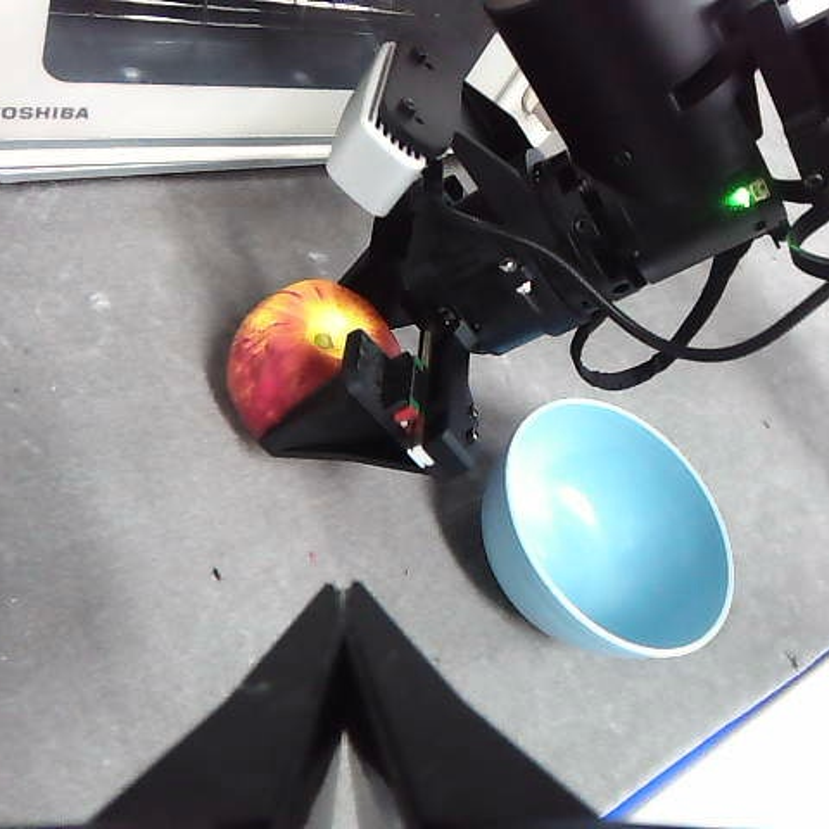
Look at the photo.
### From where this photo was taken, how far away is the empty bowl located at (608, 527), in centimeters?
40 cm

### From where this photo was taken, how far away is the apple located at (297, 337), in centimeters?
32 cm

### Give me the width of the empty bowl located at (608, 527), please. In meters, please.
0.12 m

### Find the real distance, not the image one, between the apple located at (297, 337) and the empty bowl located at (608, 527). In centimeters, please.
20 cm

